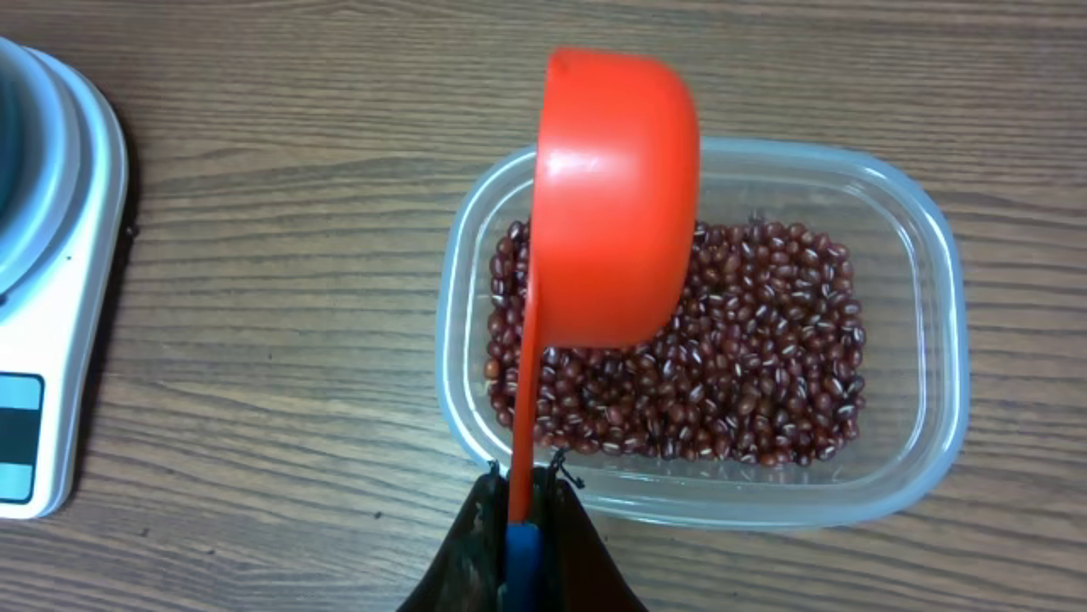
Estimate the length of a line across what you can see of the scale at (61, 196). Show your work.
Physical span ≈ 20.4 cm
Edge pixels: (63, 65), (63, 500)
Span in the image = 500 - 65 = 435 px
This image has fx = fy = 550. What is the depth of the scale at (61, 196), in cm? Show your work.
Depth = focal length × physical span / span in the image = 550 × 20.4 / 435 = 25.8 cm
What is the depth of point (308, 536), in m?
0.237
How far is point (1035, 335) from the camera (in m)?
0.226
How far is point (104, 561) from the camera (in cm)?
24.3
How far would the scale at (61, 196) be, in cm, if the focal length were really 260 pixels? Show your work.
Depth = focal length × physical span / span in the image = 260 × 20.4 / 435 = 12.2 cm
